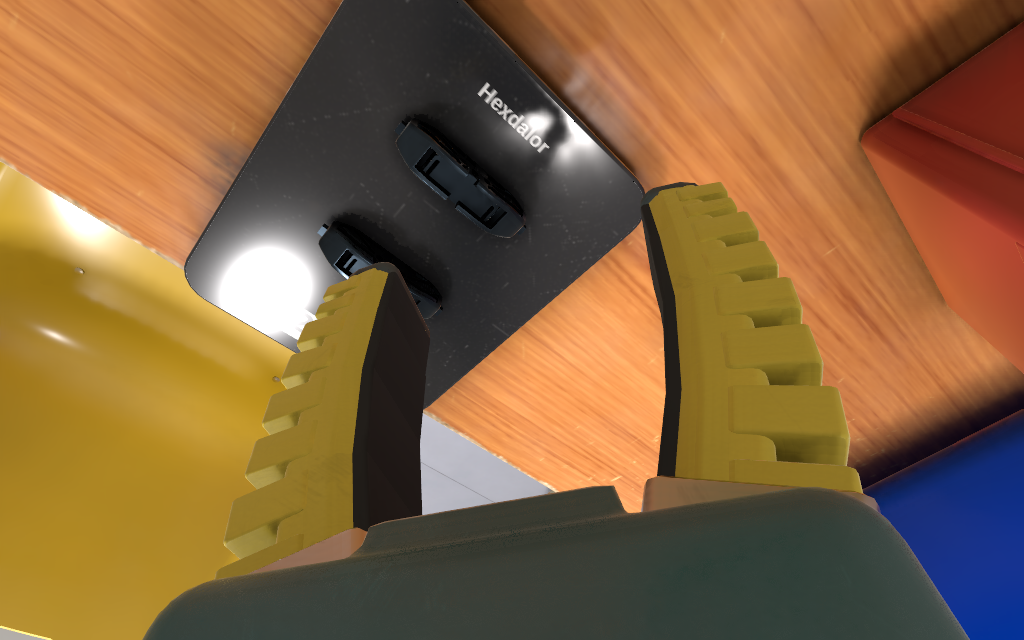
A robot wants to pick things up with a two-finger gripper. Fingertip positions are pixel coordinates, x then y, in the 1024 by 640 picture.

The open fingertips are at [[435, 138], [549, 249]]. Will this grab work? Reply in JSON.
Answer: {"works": false, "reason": "finger_hits_object"}

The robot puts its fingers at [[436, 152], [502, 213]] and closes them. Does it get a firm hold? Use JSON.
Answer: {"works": false, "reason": "too_narrow"}

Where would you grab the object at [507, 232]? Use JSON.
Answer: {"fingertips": [[440, 207], [492, 148]]}

